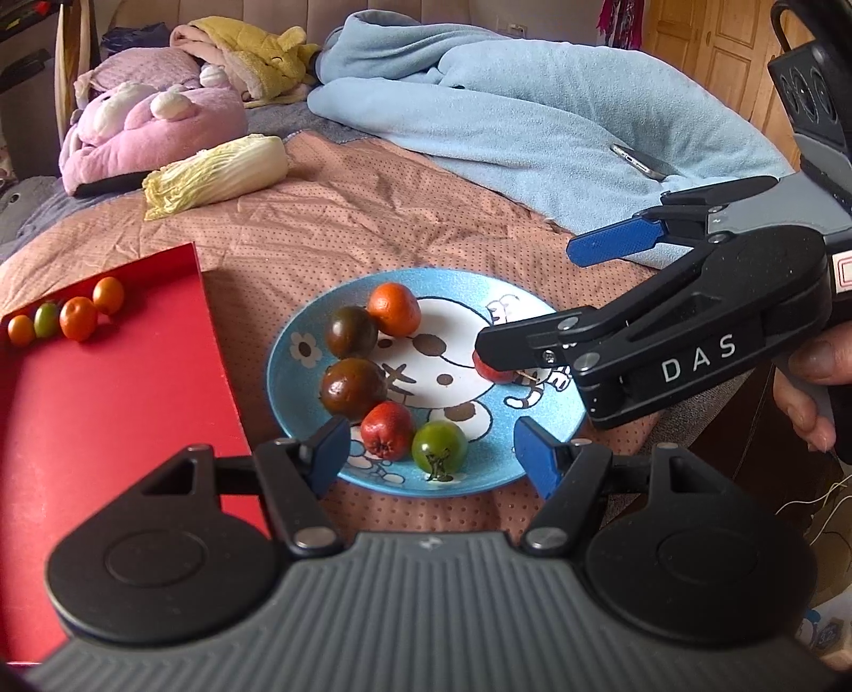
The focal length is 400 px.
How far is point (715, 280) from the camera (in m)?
0.089
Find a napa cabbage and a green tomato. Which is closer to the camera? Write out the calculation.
Napa cabbage: at (219, 173), depth ≈ 42.4 cm
Green tomato: at (440, 446), depth ≈ 19.1 cm
Comparison: 19.1 < 42.4
Closer: green tomato
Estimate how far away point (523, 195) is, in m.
0.454
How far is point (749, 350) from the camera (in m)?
0.076
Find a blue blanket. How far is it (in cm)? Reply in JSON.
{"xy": [533, 117], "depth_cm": 44.2}
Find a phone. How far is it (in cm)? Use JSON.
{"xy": [642, 160], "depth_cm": 42.8}
